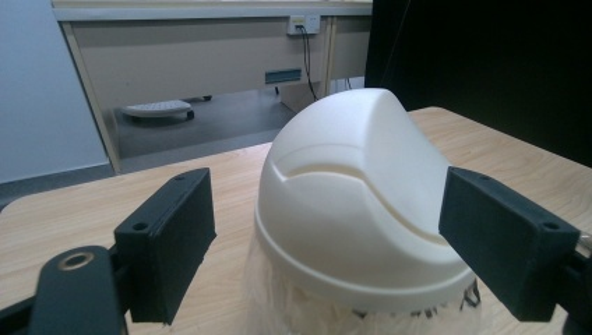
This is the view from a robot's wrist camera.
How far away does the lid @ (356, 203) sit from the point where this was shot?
12.8 centimeters
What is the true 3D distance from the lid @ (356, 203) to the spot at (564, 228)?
7.2 centimeters
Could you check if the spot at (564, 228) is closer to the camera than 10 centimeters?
Yes
